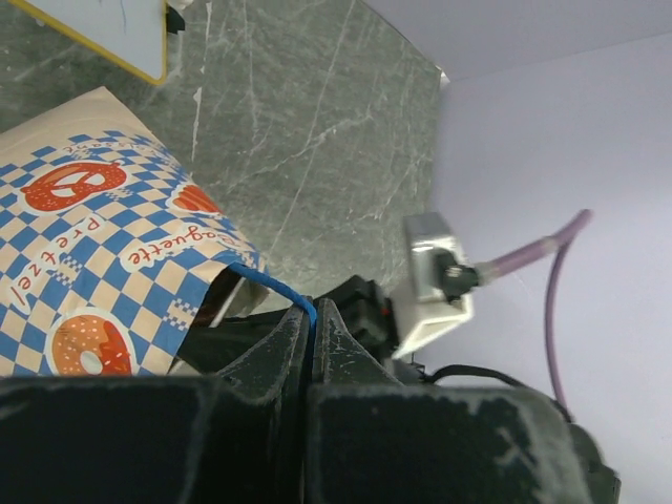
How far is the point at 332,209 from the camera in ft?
2.428

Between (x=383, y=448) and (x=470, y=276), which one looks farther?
(x=470, y=276)

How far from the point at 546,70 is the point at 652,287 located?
485mm

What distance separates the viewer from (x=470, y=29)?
809 millimetres

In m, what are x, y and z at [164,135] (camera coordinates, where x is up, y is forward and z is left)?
(0.149, 0.512, 0.214)

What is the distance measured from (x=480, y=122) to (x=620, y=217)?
36.8 cm

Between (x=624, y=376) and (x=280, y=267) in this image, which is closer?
(x=280, y=267)

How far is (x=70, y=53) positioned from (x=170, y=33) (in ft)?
0.395

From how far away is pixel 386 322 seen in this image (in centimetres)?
23.9

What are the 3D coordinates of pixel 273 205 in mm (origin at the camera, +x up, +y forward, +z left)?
(78, 644, 96)

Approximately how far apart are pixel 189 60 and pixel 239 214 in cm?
21.2

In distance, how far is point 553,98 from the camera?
85.1cm

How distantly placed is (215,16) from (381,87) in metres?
0.372

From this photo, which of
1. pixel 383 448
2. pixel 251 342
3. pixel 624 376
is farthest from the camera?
pixel 624 376

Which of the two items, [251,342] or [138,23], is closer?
[251,342]

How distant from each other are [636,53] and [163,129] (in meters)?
0.845

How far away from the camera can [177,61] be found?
51.7cm

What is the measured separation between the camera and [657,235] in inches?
28.14

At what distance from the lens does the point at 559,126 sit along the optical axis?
840 mm

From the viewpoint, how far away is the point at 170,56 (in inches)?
20.07

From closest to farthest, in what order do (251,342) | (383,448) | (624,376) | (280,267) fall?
(383,448)
(251,342)
(280,267)
(624,376)

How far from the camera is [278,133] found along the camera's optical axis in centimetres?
64.1

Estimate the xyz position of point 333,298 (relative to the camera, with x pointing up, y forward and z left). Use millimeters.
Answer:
(-26, 249, 1)
